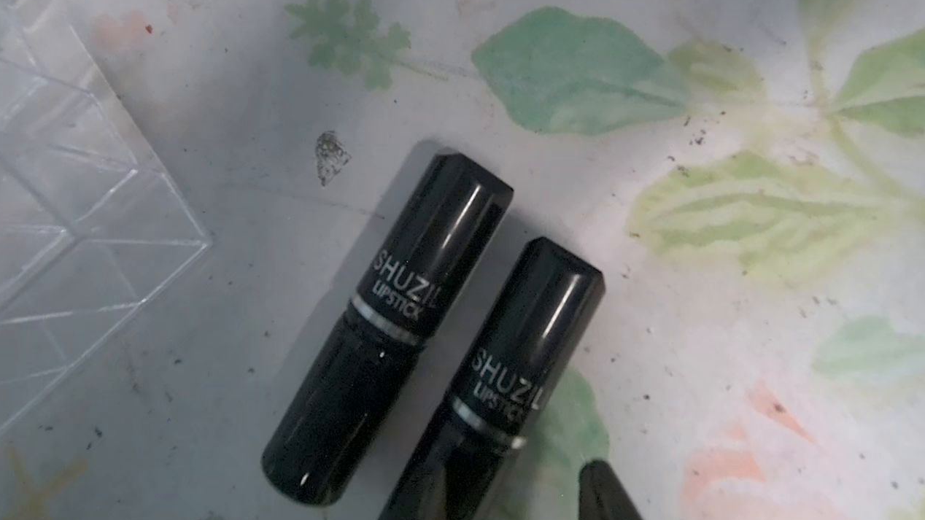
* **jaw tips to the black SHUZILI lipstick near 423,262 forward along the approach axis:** 2.6 centimetres
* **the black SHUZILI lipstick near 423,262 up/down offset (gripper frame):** 2.7 centimetres up
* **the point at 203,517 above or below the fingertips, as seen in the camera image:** below
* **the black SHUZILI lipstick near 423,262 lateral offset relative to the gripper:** 1.9 centimetres left
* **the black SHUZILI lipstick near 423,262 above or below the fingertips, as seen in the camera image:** above
